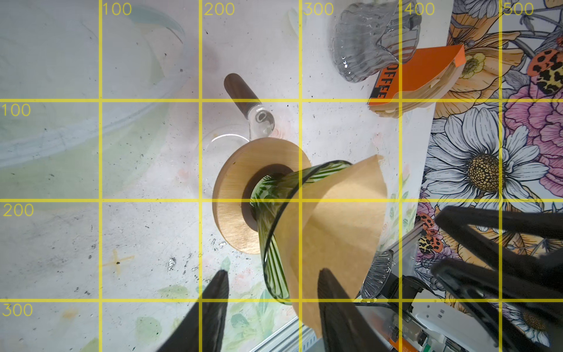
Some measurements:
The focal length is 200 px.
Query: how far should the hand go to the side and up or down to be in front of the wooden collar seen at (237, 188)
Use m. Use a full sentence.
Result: In the wrist camera view, aligning the jaws with the wooden collar seen at (237, 188) takes a move of 0.027 meters to the left and 0.006 meters up.
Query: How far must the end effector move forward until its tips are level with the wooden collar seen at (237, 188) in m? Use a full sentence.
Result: Projected onto the approach axis, the distance from the fingertips to the wooden collar seen at (237, 188) comes to 0.071 meters.
